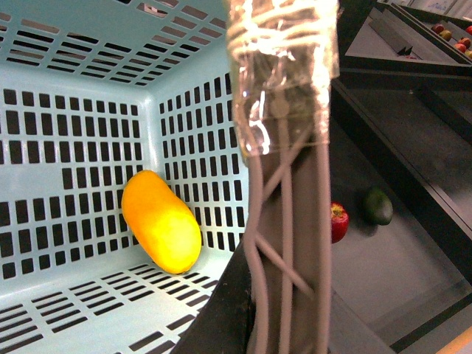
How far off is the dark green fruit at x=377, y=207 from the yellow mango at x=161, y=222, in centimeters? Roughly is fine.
About 57 cm

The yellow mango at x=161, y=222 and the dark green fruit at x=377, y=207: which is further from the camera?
The dark green fruit

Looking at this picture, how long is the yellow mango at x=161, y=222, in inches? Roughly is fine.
About 4 in

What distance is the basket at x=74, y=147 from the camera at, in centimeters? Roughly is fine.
About 29 cm

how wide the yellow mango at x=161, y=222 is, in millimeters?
About 58 mm

